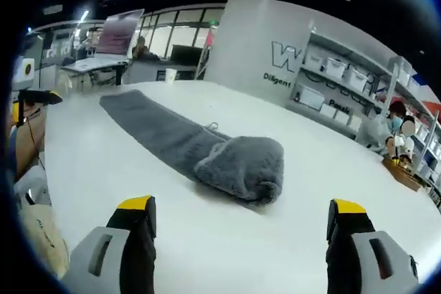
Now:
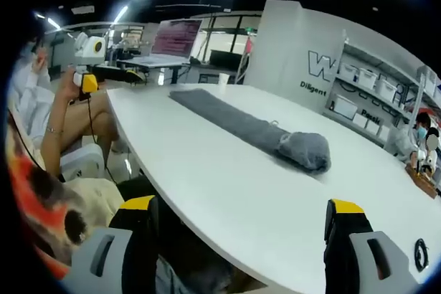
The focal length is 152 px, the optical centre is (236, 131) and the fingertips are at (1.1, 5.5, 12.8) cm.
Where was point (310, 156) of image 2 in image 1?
[249, 179]
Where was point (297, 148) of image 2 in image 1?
[225, 170]
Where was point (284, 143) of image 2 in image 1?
[204, 163]
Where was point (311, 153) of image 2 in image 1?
[250, 174]
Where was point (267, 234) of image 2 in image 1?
out of view
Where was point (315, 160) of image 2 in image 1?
[256, 184]
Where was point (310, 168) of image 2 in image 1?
[246, 198]
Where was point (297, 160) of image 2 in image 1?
[224, 188]
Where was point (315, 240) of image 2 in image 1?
out of view
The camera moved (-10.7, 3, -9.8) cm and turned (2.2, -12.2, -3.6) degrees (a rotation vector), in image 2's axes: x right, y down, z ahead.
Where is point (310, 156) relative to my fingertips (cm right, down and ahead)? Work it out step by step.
In image 1: (249, 179)
Lens distortion: small
Without the rotation = (249, 179) rotated by (-2.2, 12.2, 3.6) degrees = (280, 189)
Shift in y = 189 - 156 = 33 px
Pixels from centre = 189 - 131 = 58 px
Depth = (focal length * move down - pixels from centre * move ahead) / shift = (152 * 3 - 58 * (-9.8)) / 33 = (456 - (-568.4)) / 33 = 1024.4 / 33 = 31.0 cm
Right of the camera ~ 16.7 cm
Down from the camera ~ 5.7 cm
Offset = (right, down, depth) - fingertips = (16.7, 5.7, 31.0) - (1.1, 5.5, 12.8) = (15.6, 0.2, 18.2) cm
Between the fingers? no
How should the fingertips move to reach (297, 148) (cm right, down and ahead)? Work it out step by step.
In image 1: (225, 170)
Lens distortion: too large to triangulate
Estimated depth ~ 31.2 cm
Right of the camera ~ 13.4 cm
Down from the camera ~ 3.8 cm
Offset = (right, down, depth) - fingertips = (13.4, 3.8, 31.2) - (1.1, 5.5, 12.8) = (12.3, -1.7, 18.4) cm
Between the fingers? no
